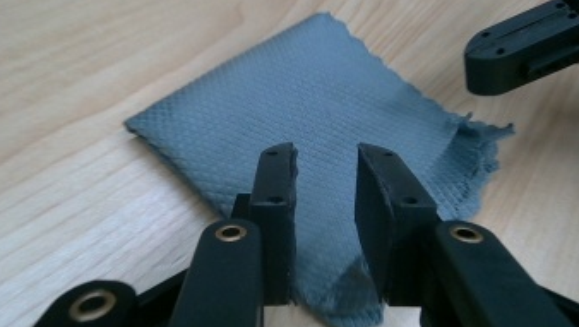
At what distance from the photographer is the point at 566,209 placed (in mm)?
174

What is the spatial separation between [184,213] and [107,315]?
0.263 ft

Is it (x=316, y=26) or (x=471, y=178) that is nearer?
(x=471, y=178)

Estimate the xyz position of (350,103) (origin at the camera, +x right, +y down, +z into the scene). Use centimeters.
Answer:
(2.8, -2.8, 17.4)

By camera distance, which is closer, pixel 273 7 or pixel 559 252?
pixel 559 252

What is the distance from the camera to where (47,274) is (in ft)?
0.379

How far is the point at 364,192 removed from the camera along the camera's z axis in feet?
0.313

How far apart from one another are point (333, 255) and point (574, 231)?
4.88 inches

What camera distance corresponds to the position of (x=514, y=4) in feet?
0.893

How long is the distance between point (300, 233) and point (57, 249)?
0.259 feet

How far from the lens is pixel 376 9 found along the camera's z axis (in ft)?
0.757

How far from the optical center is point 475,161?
0.553 feet

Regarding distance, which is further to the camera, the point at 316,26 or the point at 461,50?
the point at 461,50

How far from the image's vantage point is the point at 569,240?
164 millimetres

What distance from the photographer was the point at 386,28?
0.222 m

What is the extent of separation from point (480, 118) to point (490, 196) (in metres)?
0.048

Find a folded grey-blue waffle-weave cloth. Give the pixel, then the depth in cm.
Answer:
(312, 103), 16.9 cm

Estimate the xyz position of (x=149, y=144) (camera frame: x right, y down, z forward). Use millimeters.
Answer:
(-53, -7, 142)
